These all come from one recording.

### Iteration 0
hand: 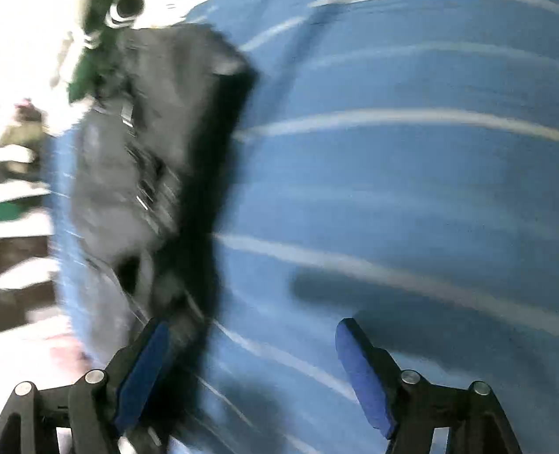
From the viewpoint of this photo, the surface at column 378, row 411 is 6.2 centimetres away.
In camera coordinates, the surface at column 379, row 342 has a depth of 10.4 centimetres.
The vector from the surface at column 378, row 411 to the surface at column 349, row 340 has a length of 3.3 centimetres.
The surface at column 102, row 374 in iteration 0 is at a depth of 6.0 centimetres.

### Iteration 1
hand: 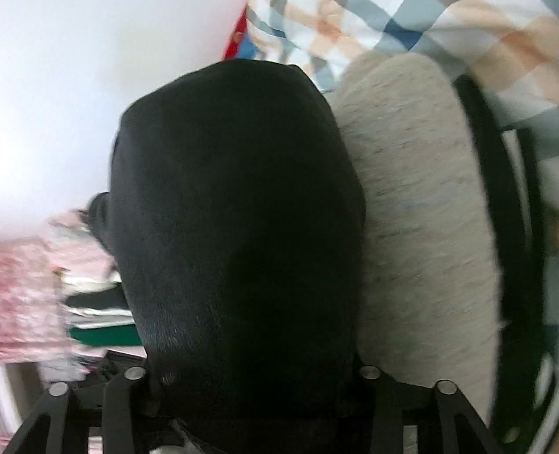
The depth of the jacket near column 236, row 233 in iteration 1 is 7.9 centimetres.
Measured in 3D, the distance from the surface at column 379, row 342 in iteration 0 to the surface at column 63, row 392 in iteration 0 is 12.2 centimetres.
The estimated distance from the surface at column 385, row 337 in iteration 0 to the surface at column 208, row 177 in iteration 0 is 13.8 centimetres.
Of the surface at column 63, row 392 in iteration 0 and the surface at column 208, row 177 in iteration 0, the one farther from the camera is the surface at column 208, row 177 in iteration 0.
